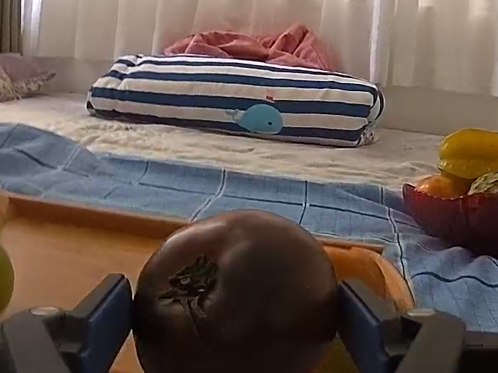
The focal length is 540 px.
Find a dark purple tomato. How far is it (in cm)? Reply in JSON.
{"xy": [234, 305], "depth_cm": 12.0}
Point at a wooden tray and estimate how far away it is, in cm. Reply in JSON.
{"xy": [61, 249], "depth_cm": 41.6}
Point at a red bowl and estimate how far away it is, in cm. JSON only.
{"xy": [488, 223], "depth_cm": 52.7}
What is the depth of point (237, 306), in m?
0.120
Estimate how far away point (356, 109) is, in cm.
116.8
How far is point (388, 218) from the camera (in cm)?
63.0
